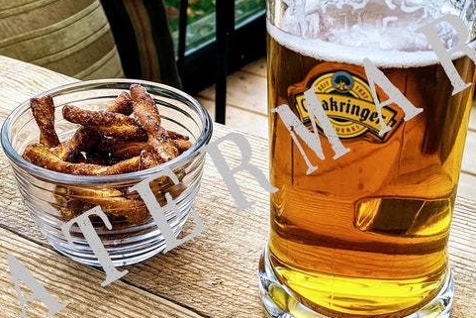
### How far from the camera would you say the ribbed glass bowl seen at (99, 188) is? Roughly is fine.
441 millimetres

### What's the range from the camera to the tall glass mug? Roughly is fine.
392 millimetres

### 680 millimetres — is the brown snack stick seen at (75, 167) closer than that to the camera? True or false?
true

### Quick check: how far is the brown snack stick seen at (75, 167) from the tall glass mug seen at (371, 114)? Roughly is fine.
136 millimetres

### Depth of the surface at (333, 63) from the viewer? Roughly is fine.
390 millimetres

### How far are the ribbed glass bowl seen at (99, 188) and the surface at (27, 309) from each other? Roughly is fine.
62 millimetres

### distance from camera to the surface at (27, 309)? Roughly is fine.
452 millimetres

